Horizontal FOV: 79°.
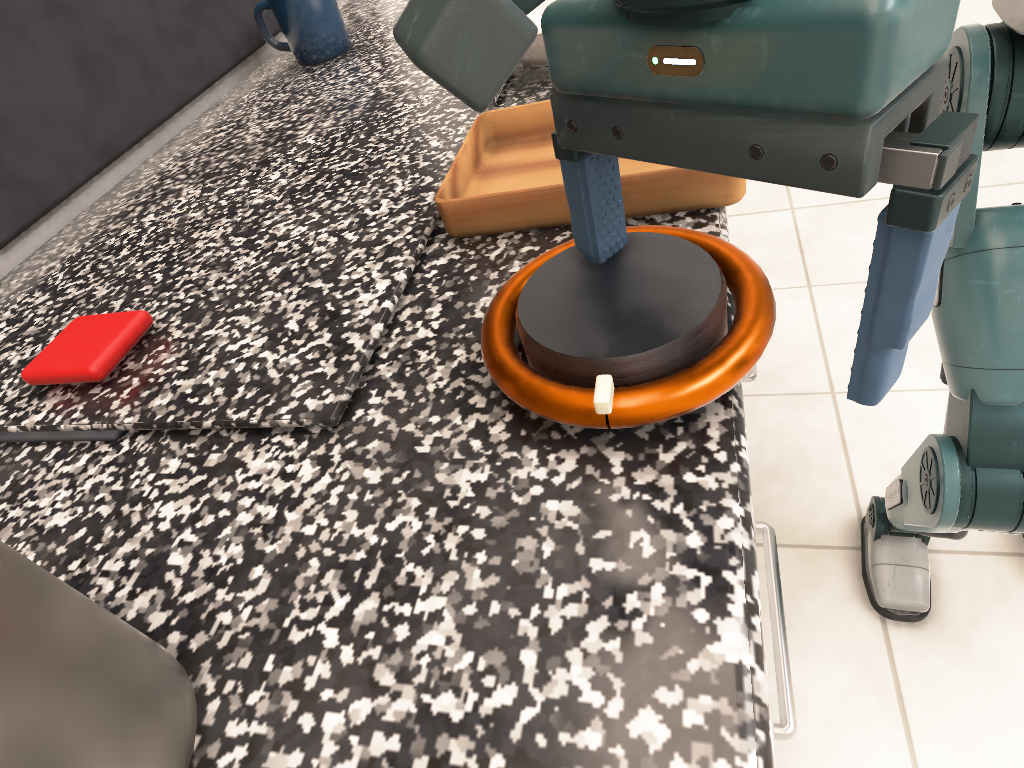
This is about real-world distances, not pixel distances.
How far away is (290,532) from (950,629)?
1.118 metres

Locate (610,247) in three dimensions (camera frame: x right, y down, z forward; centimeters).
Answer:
(4.4, -6.1, 27.9)

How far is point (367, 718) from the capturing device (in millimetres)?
195

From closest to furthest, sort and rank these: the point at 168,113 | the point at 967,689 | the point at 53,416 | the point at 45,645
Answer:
1. the point at 45,645
2. the point at 53,416
3. the point at 168,113
4. the point at 967,689

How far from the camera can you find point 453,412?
283mm

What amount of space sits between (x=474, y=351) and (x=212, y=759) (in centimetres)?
19.2

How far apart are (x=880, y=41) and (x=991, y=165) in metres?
2.154

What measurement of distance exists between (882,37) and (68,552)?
353 millimetres

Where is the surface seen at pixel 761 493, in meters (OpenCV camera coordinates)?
(0.494, 0.217, 1.230)

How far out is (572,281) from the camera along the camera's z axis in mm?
275

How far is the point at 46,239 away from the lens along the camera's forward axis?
582mm

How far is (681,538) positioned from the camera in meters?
0.212

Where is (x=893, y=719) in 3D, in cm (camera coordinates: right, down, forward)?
(56.4, 49.6, 91.8)

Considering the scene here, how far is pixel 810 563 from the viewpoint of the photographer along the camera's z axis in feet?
3.639

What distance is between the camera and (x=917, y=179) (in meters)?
0.160

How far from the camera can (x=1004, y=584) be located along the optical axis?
1.008 m

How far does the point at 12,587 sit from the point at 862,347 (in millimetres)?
257

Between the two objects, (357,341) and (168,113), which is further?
(168,113)

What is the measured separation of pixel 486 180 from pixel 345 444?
0.768ft

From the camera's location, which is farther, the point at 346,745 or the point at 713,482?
the point at 713,482

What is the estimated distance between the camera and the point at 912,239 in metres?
0.173

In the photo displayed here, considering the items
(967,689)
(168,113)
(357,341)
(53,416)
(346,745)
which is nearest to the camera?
(346,745)

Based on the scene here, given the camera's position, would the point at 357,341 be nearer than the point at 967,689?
Yes
